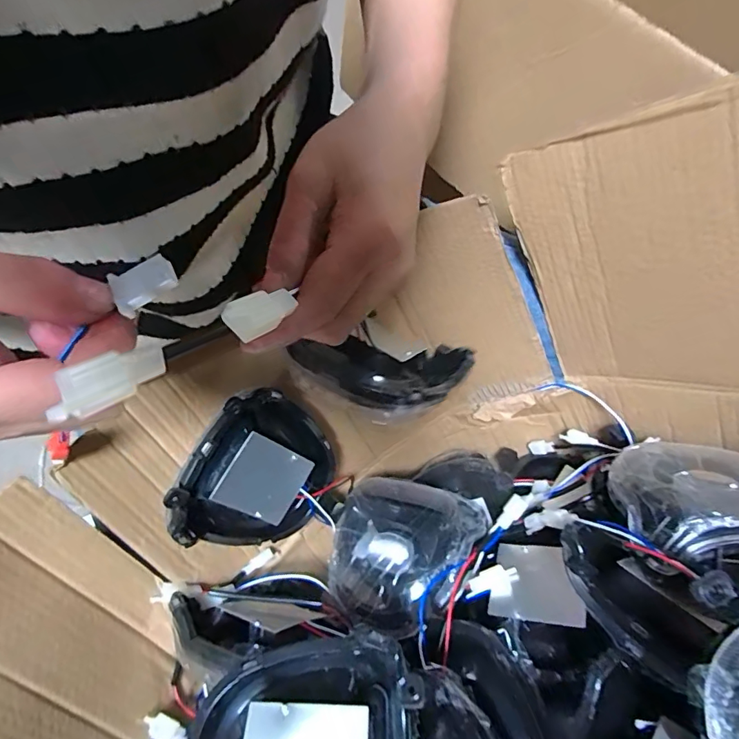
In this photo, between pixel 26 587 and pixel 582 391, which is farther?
pixel 582 391

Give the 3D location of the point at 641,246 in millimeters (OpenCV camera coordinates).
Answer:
(197, -89, 347)

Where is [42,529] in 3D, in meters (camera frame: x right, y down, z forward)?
(-0.232, 0.114, 0.330)

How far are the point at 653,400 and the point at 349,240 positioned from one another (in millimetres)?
362

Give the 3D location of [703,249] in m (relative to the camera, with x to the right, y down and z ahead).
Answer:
(0.225, -0.080, 0.323)

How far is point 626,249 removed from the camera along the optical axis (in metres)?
0.36

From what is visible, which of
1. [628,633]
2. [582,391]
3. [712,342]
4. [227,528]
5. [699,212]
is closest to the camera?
[628,633]

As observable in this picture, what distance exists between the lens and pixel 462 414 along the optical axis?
518 mm

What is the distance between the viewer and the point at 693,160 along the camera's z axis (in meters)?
0.30

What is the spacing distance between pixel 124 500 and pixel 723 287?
17.95 inches

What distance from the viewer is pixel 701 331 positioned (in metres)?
0.36

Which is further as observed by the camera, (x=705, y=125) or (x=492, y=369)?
(x=492, y=369)

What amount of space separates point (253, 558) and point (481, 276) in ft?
1.08

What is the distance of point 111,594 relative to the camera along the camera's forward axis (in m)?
0.35

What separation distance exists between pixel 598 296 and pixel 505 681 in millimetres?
294

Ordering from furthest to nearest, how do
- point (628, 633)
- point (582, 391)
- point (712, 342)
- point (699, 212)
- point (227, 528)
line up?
point (582, 391)
point (227, 528)
point (712, 342)
point (699, 212)
point (628, 633)

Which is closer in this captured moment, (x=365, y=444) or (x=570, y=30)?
(x=570, y=30)

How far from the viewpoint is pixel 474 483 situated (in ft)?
1.54

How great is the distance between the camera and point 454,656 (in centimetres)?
33.8

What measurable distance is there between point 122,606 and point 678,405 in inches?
18.99

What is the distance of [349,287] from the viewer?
0.614ft

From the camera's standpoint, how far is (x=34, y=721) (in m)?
0.28

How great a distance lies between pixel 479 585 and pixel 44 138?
394 millimetres
